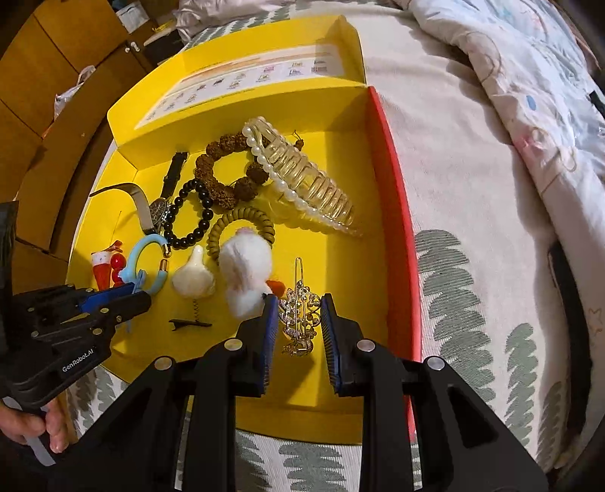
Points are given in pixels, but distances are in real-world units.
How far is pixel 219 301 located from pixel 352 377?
129mm

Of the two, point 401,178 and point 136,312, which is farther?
point 136,312

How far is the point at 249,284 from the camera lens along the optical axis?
4.70 inches

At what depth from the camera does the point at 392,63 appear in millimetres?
234

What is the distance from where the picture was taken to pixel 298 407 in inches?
5.09

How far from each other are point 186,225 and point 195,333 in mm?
101

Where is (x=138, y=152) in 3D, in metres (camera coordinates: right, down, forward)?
(-0.214, -0.122, 0.243)

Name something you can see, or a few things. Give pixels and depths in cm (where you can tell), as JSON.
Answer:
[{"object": "gold rhinestone hair pin", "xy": [300, 313], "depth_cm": 11.9}, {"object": "quilt", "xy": [528, 75]}, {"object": "open yellow box", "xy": [363, 242], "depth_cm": 16.6}, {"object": "olive coil hair tie", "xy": [242, 222]}, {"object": "white fluffy bunny", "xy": [246, 271], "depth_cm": 12.1}]

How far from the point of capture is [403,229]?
0.370 feet

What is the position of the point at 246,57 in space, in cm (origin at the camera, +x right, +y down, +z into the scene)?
(-8.7, -30.9, 29.3)

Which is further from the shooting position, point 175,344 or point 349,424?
point 175,344

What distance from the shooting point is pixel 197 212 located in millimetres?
207

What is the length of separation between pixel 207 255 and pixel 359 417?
168 millimetres

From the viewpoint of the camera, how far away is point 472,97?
20.1 cm

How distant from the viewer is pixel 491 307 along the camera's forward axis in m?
0.13

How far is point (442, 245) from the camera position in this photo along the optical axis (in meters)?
0.15

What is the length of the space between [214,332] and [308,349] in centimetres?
8.3

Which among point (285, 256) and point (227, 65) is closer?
point (285, 256)
